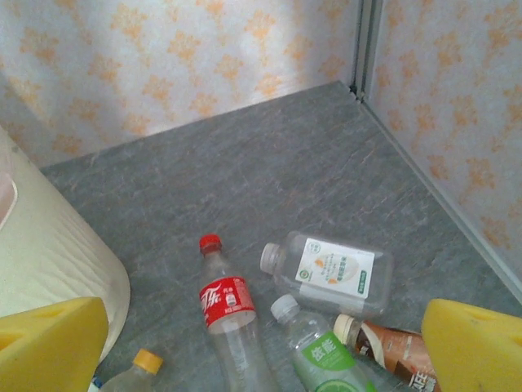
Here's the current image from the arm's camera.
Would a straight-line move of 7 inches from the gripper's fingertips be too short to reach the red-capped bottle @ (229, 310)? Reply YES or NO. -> YES
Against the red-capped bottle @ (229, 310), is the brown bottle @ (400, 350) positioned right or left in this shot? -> right
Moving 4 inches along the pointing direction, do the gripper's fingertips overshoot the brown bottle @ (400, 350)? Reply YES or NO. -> NO
